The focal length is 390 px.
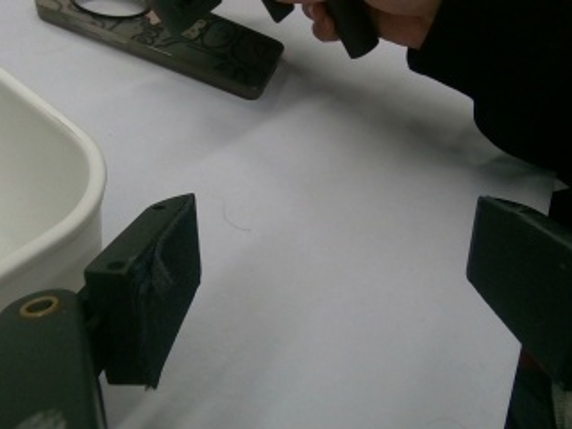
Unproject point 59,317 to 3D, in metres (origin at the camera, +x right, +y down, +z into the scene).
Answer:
(-0.035, 0.016, 0.060)

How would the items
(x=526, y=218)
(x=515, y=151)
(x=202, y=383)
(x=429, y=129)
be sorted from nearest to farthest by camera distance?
1. (x=526, y=218)
2. (x=202, y=383)
3. (x=515, y=151)
4. (x=429, y=129)

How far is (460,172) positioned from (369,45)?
0.115 m

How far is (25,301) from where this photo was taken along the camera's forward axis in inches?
2.55

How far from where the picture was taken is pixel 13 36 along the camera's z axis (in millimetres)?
252

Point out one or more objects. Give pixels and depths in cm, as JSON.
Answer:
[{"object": "case", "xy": [185, 45], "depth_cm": 27.6}]

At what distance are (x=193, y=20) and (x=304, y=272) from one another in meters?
0.164

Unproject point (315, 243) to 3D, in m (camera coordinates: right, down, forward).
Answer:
(0.016, 0.016, 0.211)

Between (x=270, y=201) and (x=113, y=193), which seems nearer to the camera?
(x=113, y=193)

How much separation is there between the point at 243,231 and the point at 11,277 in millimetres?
136

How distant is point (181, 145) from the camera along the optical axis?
230 millimetres

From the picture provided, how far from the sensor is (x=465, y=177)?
0.941 feet

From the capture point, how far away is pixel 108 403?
5.47 inches

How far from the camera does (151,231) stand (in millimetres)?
78

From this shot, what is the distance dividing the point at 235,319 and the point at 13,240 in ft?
0.313

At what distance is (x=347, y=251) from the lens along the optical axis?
8.41 inches

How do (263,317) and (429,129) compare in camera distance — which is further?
(429,129)

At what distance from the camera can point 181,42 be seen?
10.93 inches
